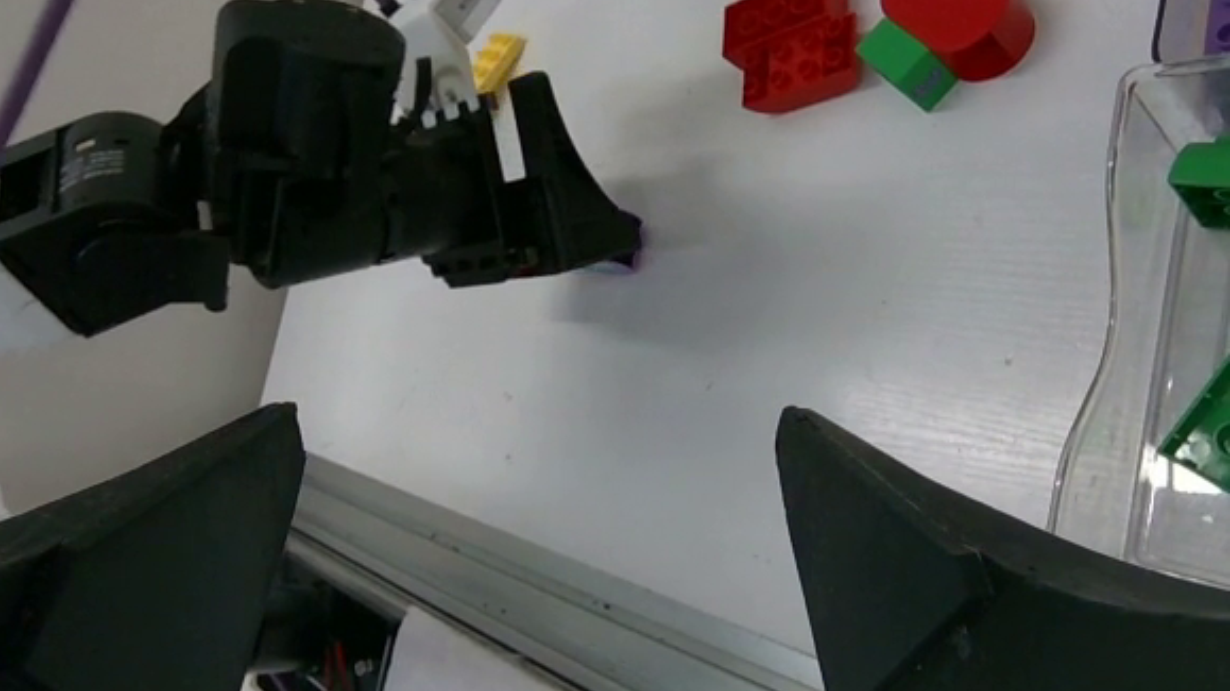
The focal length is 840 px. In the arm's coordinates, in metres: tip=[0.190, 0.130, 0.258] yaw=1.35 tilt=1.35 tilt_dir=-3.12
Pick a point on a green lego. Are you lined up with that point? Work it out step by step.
Green lego: at (886, 47)
Spot straight below the gripper: (1044, 536)
Gap right in the picture ≈ -0.013 m
Gap up in the picture ≈ 0.207 m
Picture right, in the arm's axes = (cos(yaw), sin(yaw)) = (cos(1.35), sin(1.35)) = (0.219, 0.976)
Picture up, in the arm's axes = (-sin(yaw), cos(yaw)) = (-0.976, 0.219)
Move = gap right × picture right + gap up × picture up = -0.013 × (0.219, 0.976) + 0.207 × (-0.976, 0.219) = (-0.205, 0.033) m
New position = tip + move = (0.190, 0.130) + (-0.205, 0.033) = (-0.015, 0.163) m
Distance to move = √((-0.205)² + 0.033²) = 0.208 m
Lined up (within 0.02 m)? 0.208 ≥ 0.02, so no
